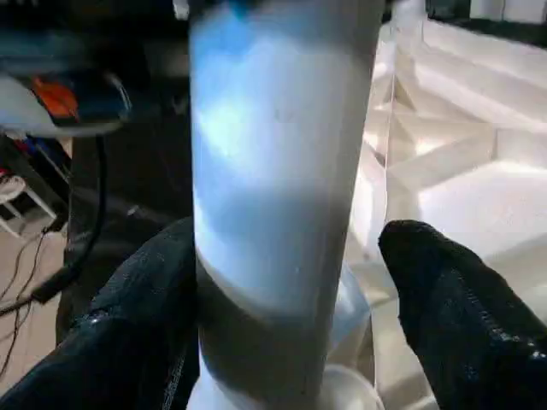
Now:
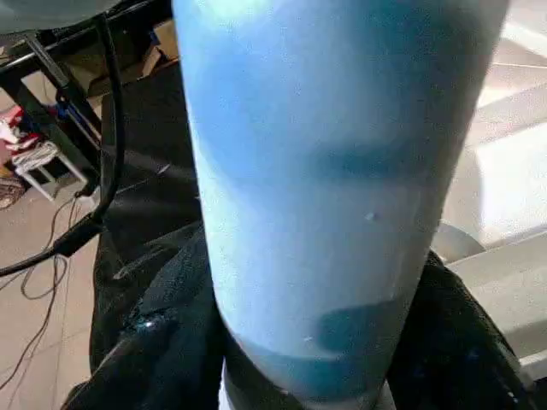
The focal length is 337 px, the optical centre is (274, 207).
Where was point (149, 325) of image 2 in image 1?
on the gripper
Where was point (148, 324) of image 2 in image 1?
on the gripper
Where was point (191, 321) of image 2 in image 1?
on the gripper
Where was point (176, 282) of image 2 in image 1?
on the gripper
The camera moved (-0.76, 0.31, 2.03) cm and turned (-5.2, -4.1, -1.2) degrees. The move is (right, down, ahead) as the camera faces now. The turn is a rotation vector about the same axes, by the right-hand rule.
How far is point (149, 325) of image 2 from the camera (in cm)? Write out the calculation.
In image 1: it moves with the camera, so can't triangulate
Depth ≈ 6.2 cm
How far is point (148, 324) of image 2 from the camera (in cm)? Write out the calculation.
In image 1: it moves with the camera, so can't triangulate
Depth ≈ 6.2 cm
